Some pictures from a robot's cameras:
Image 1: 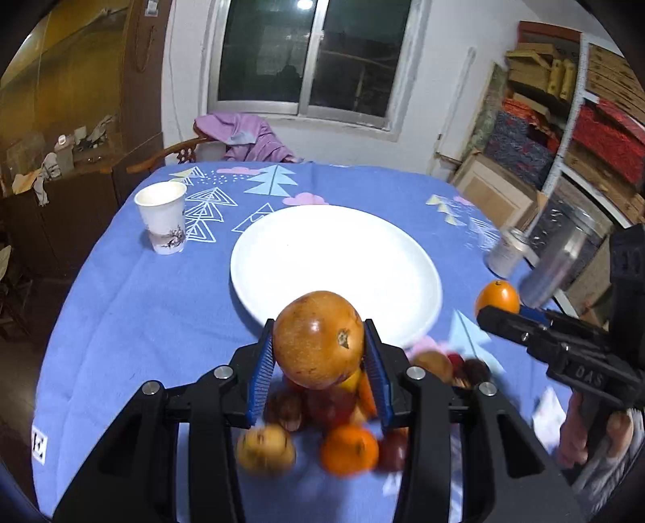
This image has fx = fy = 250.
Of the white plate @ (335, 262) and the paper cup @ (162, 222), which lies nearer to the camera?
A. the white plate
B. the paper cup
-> B. the paper cup
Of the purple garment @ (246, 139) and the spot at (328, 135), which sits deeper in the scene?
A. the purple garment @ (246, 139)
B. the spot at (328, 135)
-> B. the spot at (328, 135)
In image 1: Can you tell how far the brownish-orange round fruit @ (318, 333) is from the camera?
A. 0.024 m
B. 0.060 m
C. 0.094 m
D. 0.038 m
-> C. 0.094 m
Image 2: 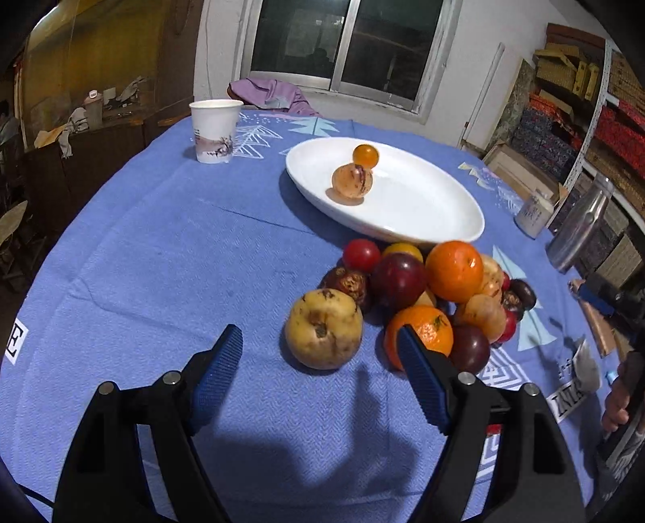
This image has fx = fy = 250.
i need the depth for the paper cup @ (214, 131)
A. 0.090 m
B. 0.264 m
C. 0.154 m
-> B. 0.264 m
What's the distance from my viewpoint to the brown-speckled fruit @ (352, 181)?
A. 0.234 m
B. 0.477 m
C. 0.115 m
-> A. 0.234 m
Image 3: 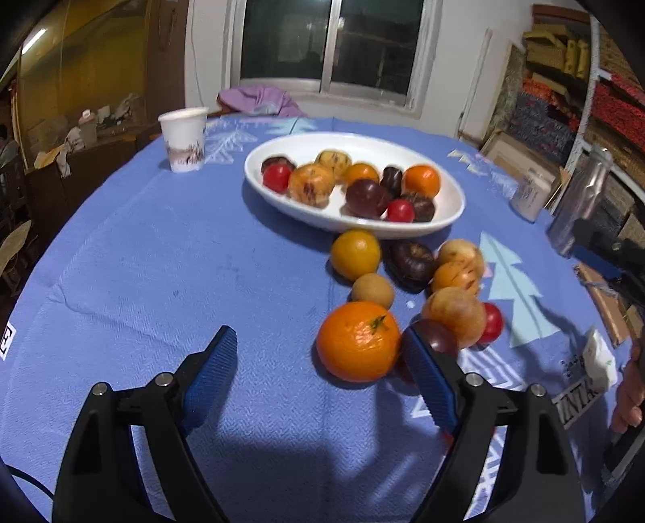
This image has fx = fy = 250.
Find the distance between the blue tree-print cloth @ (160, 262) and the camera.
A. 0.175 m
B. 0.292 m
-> A. 0.175 m
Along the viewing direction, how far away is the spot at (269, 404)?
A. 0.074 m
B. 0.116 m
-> B. 0.116 m
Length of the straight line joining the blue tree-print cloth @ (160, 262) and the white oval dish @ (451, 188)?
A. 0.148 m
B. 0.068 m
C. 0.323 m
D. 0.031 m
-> C. 0.323 m
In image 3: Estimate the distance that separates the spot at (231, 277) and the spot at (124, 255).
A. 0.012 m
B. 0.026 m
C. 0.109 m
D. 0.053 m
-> C. 0.109 m
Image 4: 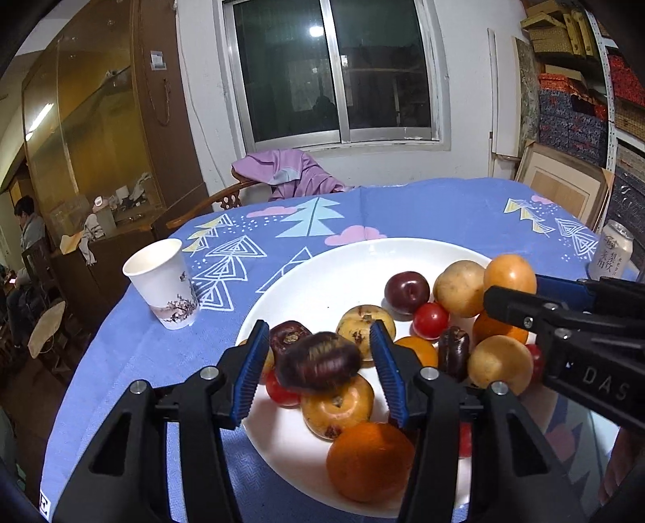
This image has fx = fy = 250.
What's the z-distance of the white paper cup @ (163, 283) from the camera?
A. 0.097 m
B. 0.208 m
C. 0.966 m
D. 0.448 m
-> B. 0.208 m
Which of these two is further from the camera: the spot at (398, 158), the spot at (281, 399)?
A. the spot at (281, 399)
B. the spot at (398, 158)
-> B. the spot at (398, 158)
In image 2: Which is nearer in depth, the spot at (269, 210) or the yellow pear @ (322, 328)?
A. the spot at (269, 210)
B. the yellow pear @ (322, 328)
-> B. the yellow pear @ (322, 328)
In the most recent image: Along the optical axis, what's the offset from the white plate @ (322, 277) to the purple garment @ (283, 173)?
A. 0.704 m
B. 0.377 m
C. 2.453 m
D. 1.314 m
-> A. 0.704 m
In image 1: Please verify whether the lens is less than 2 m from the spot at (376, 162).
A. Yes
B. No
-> A. Yes
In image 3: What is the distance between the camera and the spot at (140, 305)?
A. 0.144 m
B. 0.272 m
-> A. 0.144 m
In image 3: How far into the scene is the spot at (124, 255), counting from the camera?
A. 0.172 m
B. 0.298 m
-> A. 0.172 m
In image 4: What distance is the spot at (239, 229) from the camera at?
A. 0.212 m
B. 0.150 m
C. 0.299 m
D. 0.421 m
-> D. 0.421 m
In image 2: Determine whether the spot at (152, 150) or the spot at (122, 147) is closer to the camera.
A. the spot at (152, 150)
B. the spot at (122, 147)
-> A. the spot at (152, 150)
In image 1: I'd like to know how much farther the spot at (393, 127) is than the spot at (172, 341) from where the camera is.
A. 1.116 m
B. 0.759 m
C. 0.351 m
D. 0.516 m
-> A. 1.116 m
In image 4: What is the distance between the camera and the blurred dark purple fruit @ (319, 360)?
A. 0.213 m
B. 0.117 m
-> B. 0.117 m
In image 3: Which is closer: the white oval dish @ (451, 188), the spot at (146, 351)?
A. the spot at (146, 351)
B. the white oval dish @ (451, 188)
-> A. the spot at (146, 351)
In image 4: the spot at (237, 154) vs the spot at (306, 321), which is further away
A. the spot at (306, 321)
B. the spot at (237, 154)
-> B. the spot at (237, 154)
